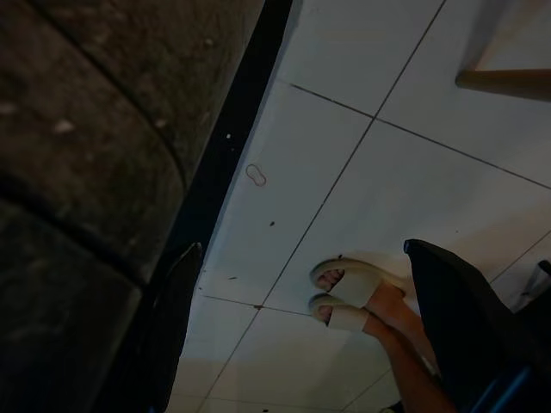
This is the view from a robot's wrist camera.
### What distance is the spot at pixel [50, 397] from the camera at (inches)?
2.4 in

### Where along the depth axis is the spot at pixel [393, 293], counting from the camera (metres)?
0.812 m

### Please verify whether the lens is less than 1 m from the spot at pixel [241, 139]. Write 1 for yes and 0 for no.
1

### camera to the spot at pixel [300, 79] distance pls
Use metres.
0.543 m

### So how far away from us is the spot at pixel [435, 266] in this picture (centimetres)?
9.6 cm

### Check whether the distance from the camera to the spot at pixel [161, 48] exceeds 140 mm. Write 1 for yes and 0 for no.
0

